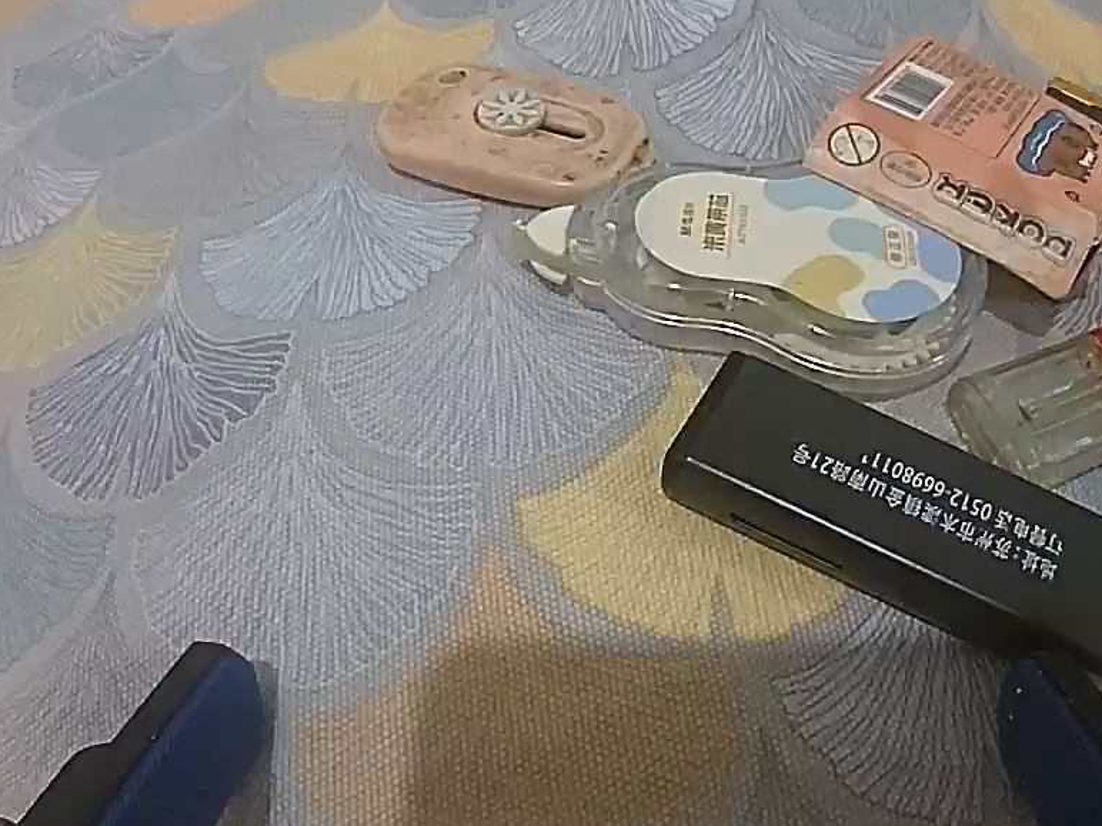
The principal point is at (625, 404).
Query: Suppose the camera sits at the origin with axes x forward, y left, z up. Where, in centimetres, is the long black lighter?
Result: (11.4, -4.3, -1.7)
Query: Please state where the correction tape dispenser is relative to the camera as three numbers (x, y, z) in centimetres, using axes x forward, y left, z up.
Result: (13.7, -2.4, 2.0)
